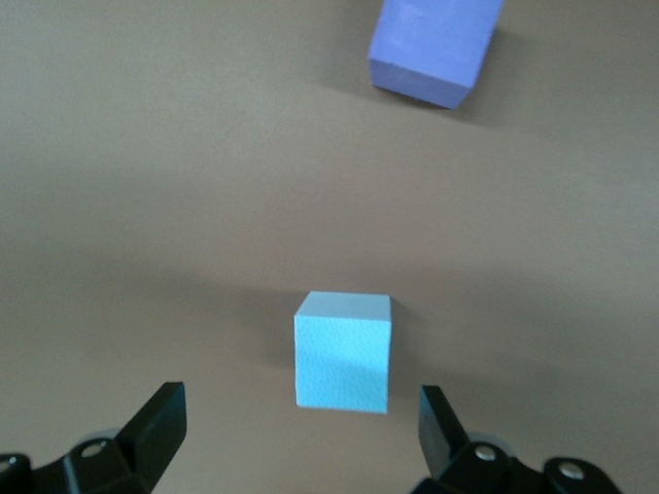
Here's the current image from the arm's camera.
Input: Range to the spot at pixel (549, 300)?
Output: ~285 mm.
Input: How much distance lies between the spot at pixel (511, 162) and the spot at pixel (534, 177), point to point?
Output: ~20 mm.
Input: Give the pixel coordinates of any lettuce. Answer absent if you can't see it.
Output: absent
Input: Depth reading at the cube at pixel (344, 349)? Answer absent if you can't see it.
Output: ~240 mm.
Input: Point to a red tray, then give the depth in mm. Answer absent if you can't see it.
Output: absent
